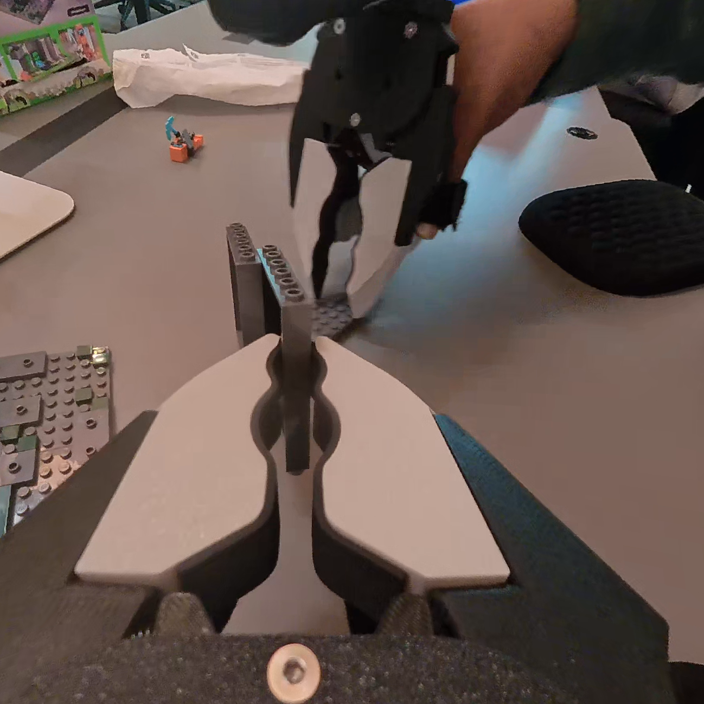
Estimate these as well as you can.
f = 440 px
Operator: Work out how far the white paper bag at (203, 75) is from the grey studded plate at (330, 317). (in meters)
Robot: around 0.36 meters
Operator: Is pixel (423, 397) nearer to the camera than the black armrest at (638, 235), or the other way round?
Robot: pixel (423, 397)
Operator: Which sits further from the lens, the grey studded plate at (330, 317) or the grey baseplate at (63, 393)?
Robot: the grey studded plate
Operator: How far apart, point to point, are the black armrest at (638, 235) and the grey baseplate at (63, 393), in meters?
Robot: around 0.42 meters
Operator: How much greater is the camera distance to the white paper bag at (203, 75) than to pixel (639, 232), in meters?
Robot: around 0.10 meters
Operator: In the actual world, pixel (68, 549) is how far from pixel (554, 504), in meters?
Robot: around 0.22 meters
